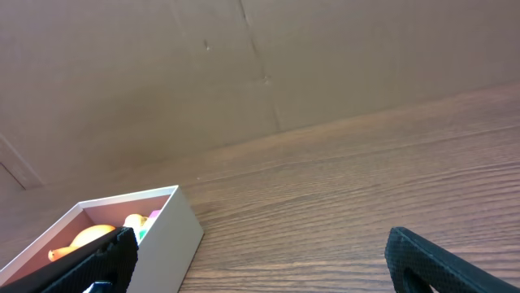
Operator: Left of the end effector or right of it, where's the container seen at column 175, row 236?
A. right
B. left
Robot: B
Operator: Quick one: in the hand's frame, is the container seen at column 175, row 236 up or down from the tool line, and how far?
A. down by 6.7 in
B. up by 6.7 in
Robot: A
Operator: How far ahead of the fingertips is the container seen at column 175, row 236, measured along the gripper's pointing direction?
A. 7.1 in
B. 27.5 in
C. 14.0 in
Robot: A
